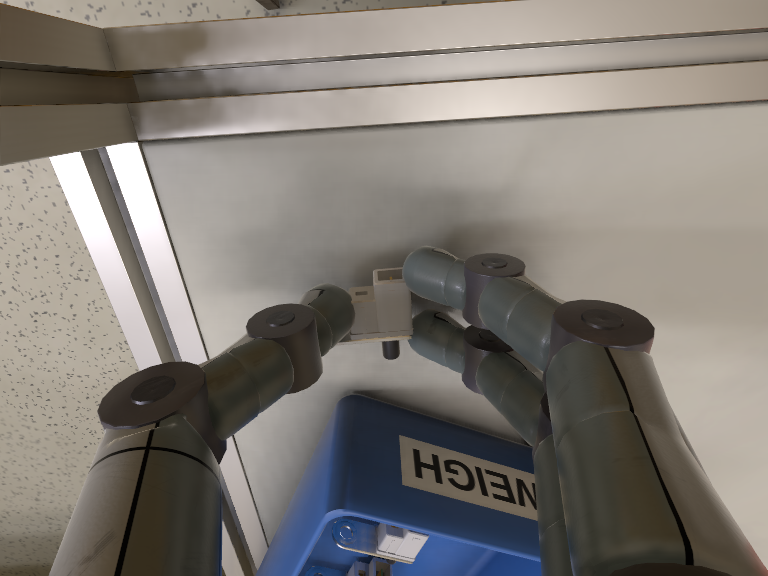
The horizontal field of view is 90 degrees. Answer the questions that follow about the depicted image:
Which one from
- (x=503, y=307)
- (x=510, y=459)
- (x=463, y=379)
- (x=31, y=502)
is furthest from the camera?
(x=31, y=502)

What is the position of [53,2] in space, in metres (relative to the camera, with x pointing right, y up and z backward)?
(-0.546, 0.472, -0.639)

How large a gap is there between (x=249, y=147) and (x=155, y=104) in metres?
0.029

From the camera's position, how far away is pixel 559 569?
0.198 feet

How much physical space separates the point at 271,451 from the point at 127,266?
0.103 m

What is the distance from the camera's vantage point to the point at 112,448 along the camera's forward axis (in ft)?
0.217

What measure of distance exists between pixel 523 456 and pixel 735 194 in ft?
0.422

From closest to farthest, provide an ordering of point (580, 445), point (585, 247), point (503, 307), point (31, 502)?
point (580, 445)
point (503, 307)
point (585, 247)
point (31, 502)

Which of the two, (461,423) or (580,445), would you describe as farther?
(461,423)

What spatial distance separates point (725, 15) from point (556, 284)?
0.296ft

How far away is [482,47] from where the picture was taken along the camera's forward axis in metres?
0.112

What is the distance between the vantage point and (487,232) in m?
0.137

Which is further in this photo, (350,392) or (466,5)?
(350,392)

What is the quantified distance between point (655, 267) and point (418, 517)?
123 mm

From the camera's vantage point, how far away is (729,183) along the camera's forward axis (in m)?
0.131

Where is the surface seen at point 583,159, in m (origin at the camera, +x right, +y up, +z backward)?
(0.065, 0.042, -0.126)

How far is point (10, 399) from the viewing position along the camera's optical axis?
1.008m

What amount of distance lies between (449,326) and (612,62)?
97mm

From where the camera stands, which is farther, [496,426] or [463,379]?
[496,426]

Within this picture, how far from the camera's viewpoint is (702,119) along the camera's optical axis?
4.79 inches

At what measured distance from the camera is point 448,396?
0.170 m

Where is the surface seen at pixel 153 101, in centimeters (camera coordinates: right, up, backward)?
(-7.0, 5.6, -11.7)

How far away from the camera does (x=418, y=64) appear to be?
0.121 m
